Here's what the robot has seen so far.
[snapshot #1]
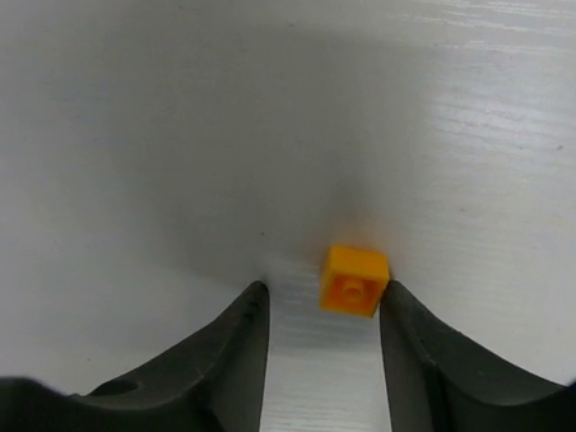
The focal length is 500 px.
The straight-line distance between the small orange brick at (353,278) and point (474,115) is 5.2cm.
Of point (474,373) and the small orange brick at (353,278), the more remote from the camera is the small orange brick at (353,278).
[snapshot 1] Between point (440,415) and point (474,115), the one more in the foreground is point (440,415).
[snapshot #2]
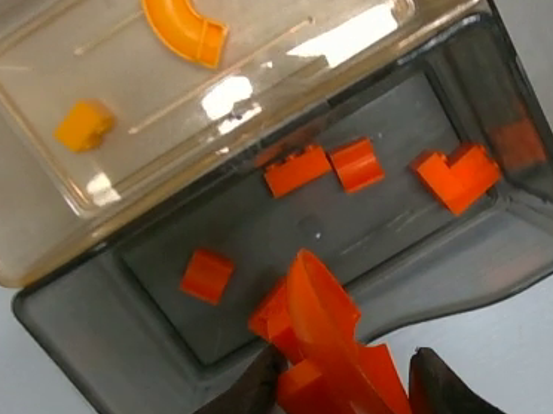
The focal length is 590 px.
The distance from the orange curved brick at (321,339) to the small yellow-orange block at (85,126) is 12.9cm.
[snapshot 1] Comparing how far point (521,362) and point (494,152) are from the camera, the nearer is point (494,152).
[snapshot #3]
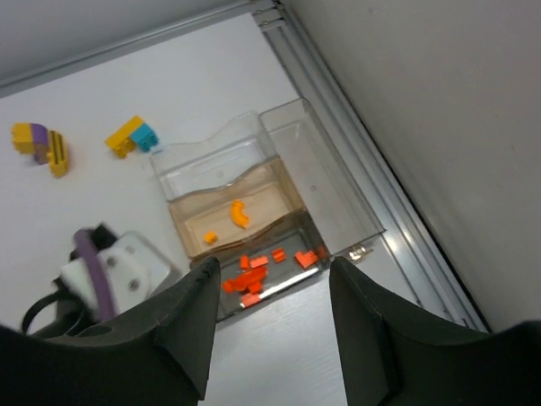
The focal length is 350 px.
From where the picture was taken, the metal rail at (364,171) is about 55.2cm away.
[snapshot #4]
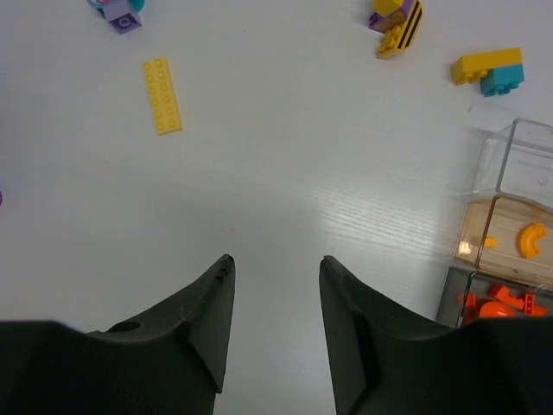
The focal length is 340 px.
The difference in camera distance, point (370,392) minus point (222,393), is -35.7cm.
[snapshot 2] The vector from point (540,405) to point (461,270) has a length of 9.3cm.
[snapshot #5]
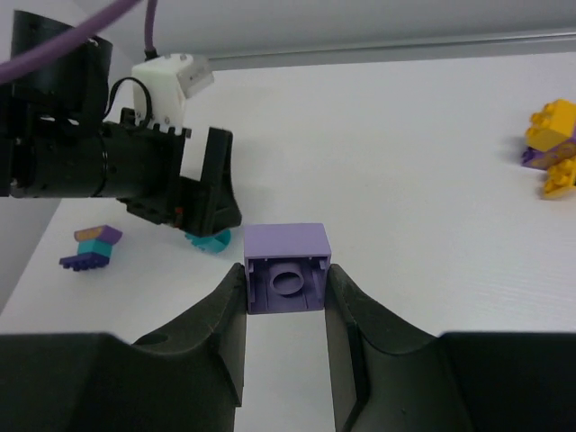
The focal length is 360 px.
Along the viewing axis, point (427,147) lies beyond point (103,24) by 16.5cm.
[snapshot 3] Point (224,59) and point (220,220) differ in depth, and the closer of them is point (220,220).
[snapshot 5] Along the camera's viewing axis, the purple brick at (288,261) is 14.0cm out.
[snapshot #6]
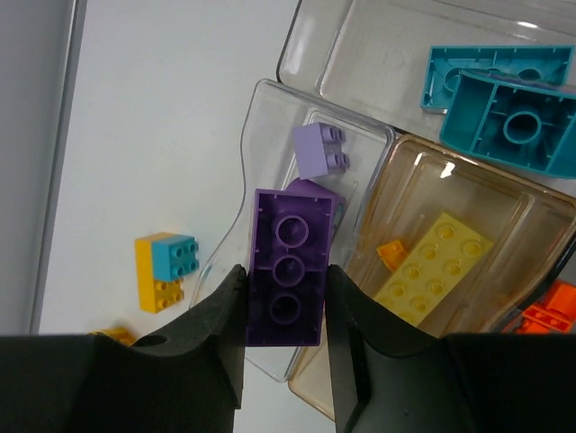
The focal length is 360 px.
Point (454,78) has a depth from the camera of 18.7cm.
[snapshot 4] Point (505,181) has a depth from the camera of 40.0cm.
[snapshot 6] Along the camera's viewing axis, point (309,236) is 13.9cm out.
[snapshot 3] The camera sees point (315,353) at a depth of 44.8cm.
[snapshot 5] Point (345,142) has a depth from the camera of 44.0cm.
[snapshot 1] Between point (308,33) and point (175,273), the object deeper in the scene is point (175,273).
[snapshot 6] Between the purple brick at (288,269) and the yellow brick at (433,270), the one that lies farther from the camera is the yellow brick.
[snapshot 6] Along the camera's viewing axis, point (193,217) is 30.2cm out.
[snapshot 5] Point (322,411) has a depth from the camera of 33.1cm.
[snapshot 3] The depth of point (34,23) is 57.7cm.
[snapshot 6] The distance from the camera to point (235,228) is 28.6cm.
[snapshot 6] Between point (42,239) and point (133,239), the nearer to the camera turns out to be point (133,239).
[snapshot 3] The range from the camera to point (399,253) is 50.2cm.
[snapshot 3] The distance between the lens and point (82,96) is 58.5cm.
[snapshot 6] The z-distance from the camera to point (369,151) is 23.0cm.
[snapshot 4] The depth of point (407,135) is 41.1cm.
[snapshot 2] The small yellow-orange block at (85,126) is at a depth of 21.1cm.
